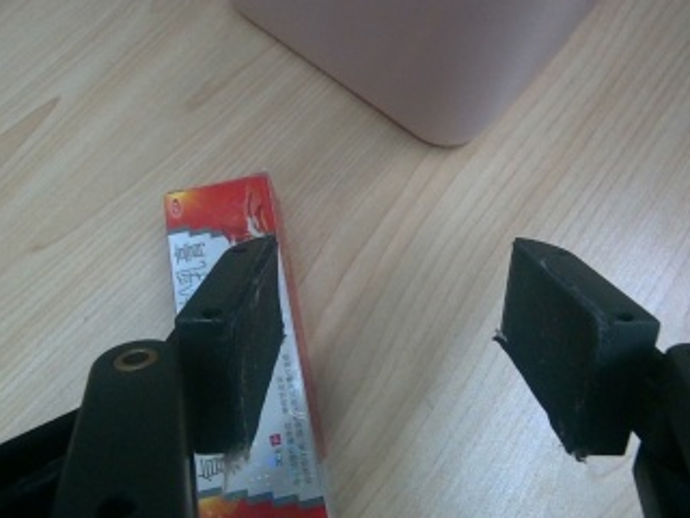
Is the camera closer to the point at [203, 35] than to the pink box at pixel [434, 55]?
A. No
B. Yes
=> A
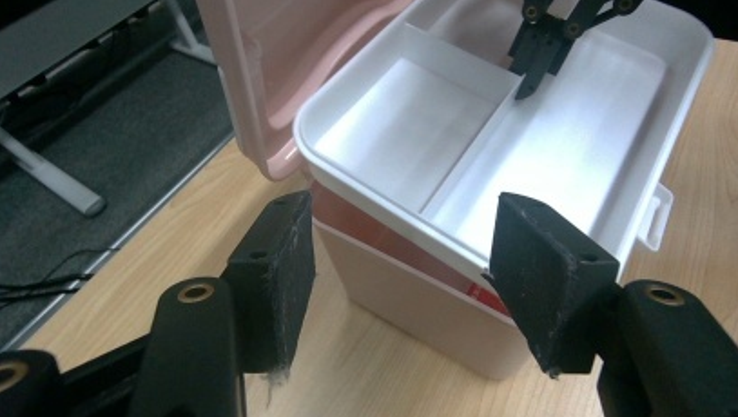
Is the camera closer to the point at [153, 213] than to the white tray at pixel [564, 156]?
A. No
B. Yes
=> A
